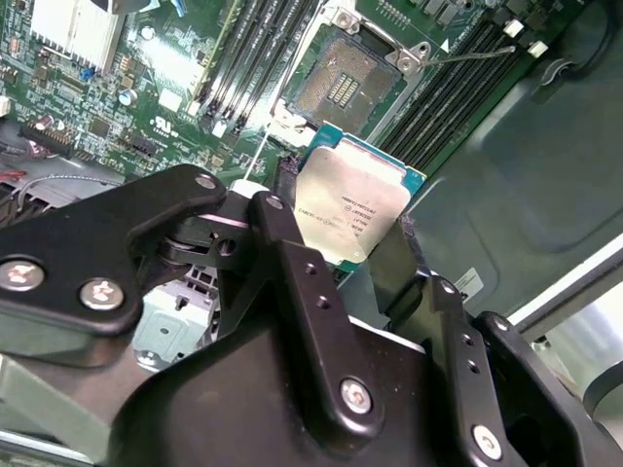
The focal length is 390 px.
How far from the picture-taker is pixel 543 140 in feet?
0.679

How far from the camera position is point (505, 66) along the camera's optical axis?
23.9cm

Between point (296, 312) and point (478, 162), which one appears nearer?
point (296, 312)

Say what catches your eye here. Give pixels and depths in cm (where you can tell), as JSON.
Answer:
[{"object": "cpu", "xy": [359, 198], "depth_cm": 14.5}, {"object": "slim wire lever", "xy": [472, 56]}]

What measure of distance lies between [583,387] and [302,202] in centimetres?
31.3

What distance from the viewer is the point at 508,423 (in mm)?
96

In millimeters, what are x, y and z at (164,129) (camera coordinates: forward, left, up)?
(271, 103, 72)

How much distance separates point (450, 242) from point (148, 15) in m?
0.229

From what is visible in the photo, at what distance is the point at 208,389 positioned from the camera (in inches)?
2.32

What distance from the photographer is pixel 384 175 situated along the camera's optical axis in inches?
5.63

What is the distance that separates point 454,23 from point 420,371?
21.7 centimetres

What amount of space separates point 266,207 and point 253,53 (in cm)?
16.7

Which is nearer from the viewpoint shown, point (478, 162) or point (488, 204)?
point (488, 204)

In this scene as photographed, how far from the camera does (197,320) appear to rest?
0.263 meters

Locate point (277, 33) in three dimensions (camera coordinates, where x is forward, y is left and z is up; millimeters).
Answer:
(232, 20, 120)

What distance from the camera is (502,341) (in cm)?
10.5

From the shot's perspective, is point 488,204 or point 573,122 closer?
point 573,122

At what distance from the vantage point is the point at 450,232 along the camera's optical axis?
0.240 metres
